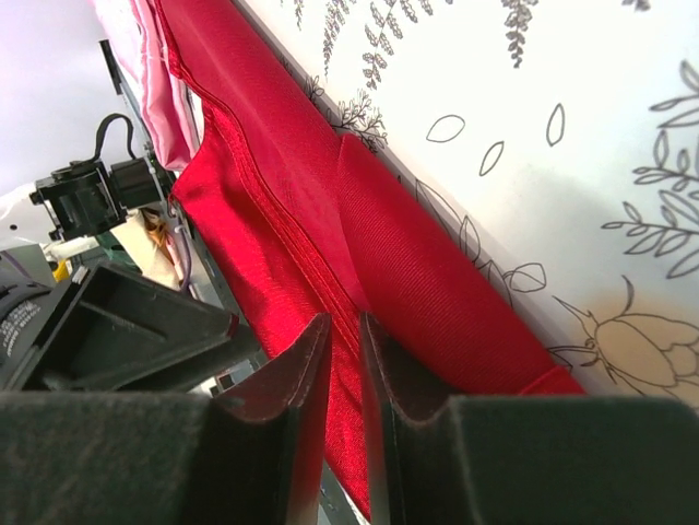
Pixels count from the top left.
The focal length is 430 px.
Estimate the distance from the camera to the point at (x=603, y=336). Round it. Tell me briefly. Depth: 3 inches.
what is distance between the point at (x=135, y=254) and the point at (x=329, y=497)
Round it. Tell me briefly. 31 inches or so.
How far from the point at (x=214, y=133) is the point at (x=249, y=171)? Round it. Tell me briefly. Roughly 2 inches.
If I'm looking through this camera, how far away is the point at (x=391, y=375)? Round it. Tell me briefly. It's roughly 4 inches from the lens.
